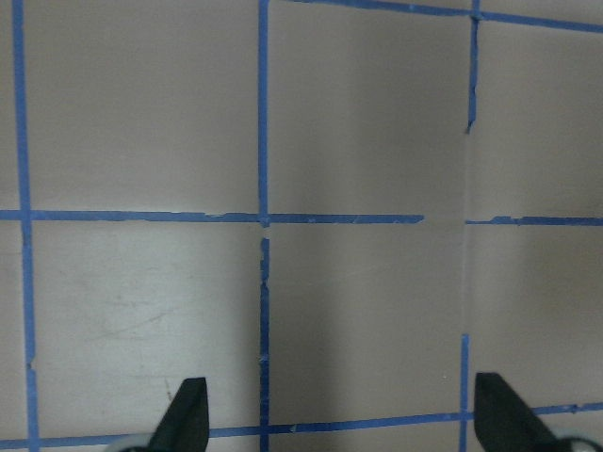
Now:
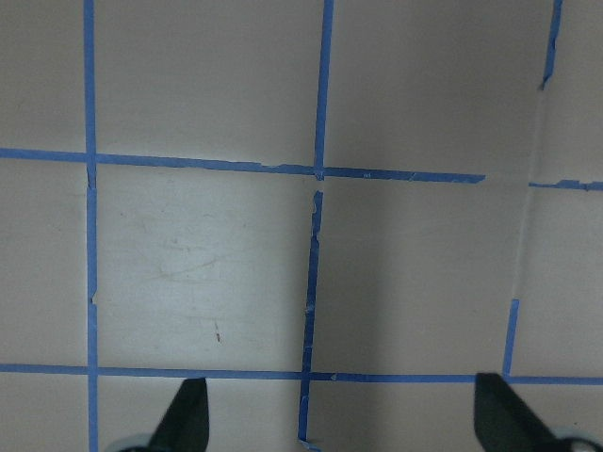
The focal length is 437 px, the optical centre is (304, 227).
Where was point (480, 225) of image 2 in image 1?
[424, 263]
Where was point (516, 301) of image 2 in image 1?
[466, 336]
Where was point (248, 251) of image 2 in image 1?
[196, 303]
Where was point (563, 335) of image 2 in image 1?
[514, 366]
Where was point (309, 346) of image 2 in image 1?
[264, 397]
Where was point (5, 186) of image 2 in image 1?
out of view
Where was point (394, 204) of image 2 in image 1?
[340, 247]
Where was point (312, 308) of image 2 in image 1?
[266, 357]
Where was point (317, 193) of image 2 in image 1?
[263, 240]
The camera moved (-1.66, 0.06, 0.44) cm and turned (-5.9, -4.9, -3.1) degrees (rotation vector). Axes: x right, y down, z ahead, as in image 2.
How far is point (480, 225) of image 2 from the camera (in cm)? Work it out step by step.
Match in image 1: (424, 263)
Lens distortion: small
Corrected for the turn = (424, 263) rotated by (5.9, 4.9, 3.1) degrees = (464, 226)
Shift in x = 464 - 480 = -16 px
Pixels from centre = 464 - 304 = 160 px
Depth = (focal length * move right - pixels from centre * move ahead) / shift = (437 * (-1.66) - 160 * 0.44) / (-16) = (-725.42 - 70.4) / (-16) = -795.82 / (-16) = 49.7 cm
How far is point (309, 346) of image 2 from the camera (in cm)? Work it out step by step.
Match in image 1: (264, 397)
Lens distortion: small
Corrected for the turn = (264, 397) rotated by (5.9, 4.9, 3.1) degrees = (295, 345)
Shift in x = 295 - 309 = -14 px
Pixels from centre = 295 - 304 = -9 px
Depth = (focal length * move right - pixels from centre * move ahead) / shift = (437 * (-1.66) - (-9) * 0.44) / (-14) = (-725.42 - (-3.96)) / (-14) = -721.46 / (-14) = 51.5 cm
